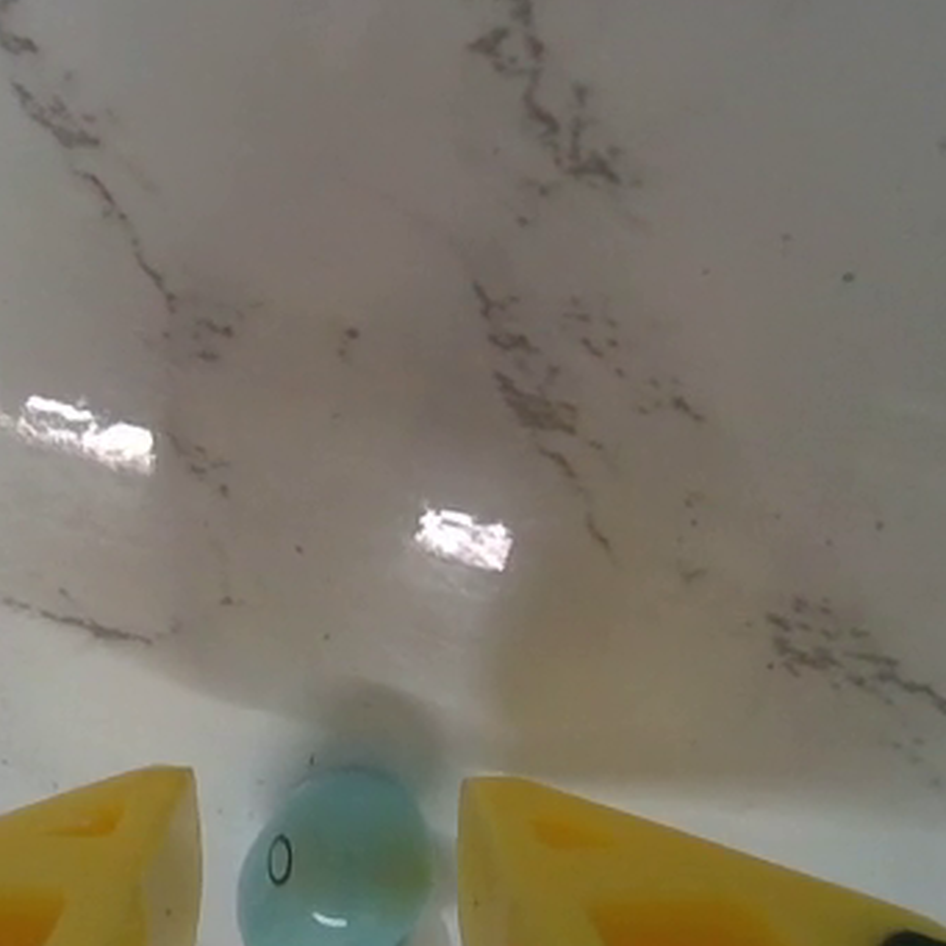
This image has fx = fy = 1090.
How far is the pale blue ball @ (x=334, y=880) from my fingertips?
0.007 m.

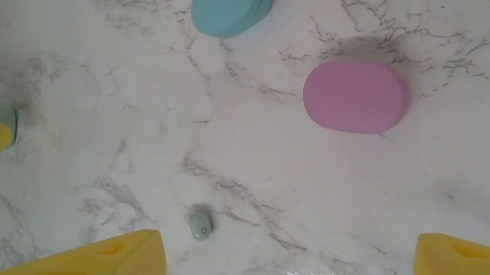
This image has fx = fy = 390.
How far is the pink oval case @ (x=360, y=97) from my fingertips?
0.129 m.

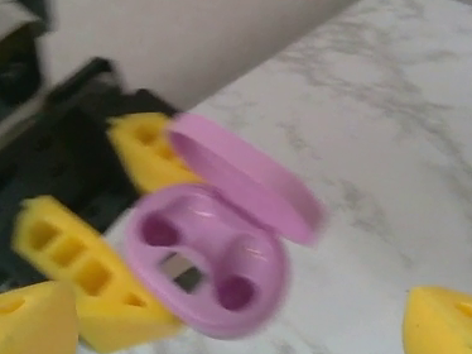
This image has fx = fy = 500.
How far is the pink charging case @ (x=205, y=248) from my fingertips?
0.067 m.

